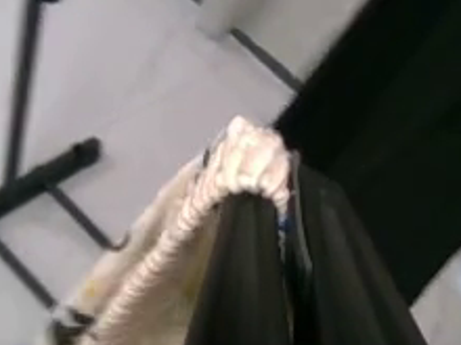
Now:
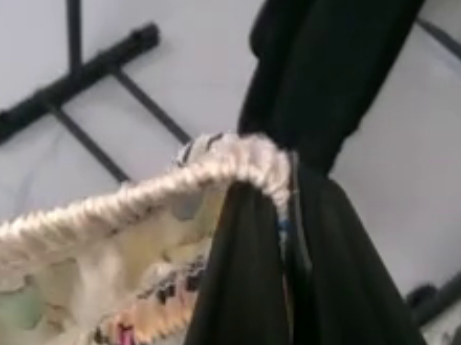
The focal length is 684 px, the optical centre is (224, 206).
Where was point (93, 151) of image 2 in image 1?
[23, 278]
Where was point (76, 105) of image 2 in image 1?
[5, 225]
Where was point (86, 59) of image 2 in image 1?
[22, 173]
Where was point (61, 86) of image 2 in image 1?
out of view
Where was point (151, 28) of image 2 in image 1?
[93, 142]
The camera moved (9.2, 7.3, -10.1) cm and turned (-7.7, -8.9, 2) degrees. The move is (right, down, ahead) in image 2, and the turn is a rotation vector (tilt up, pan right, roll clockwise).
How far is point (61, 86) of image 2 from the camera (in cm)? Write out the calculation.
Match in image 1: out of view, so can't triangulate
Estimated depth: about 123.1 cm
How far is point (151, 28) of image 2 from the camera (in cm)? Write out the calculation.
Match in image 1: (93, 142)
Lens distortion: small
Corrected for the turn = (93, 142) rotated by (7.7, 8.9, -2) degrees = (196, 52)
Shift in x = 196 - 151 = 45 px
Pixels from centre = 196 - 224 = -28 px
Depth = (focal length * move right - pixels from centre * move ahead) / shift = (684 * 9.2 - (-28) * (-10.1)) / 45 = (6292.8 - 282.8) / 45 = 6010 / 45 = 133.6 cm
